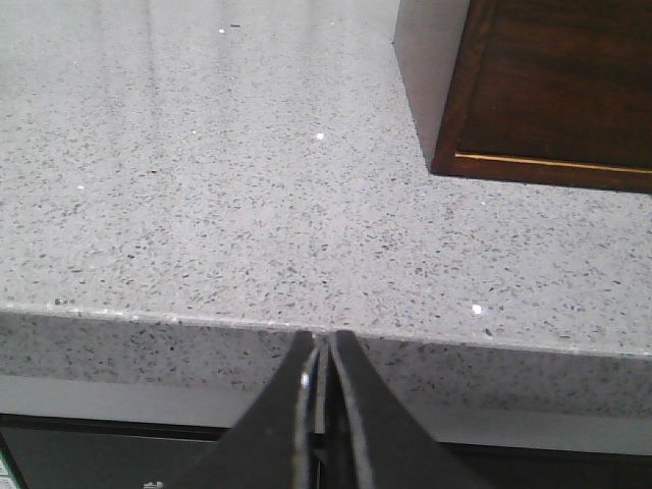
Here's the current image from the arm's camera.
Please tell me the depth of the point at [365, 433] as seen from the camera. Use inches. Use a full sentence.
In this image, the depth of the point at [365, 433] is roughly 2.9in.
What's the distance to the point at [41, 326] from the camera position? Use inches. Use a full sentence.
The z-distance from the camera to the point at [41, 326] is 7.4in.
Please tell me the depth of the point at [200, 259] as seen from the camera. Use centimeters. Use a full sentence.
The depth of the point at [200, 259] is 21.4cm.
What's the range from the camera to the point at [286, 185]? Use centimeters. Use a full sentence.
The point at [286, 185] lies at roughly 26.8cm from the camera.
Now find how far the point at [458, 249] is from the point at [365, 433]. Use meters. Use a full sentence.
The straight-line distance between the point at [365, 433] and the point at [458, 249] is 0.169m.
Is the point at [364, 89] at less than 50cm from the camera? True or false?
true
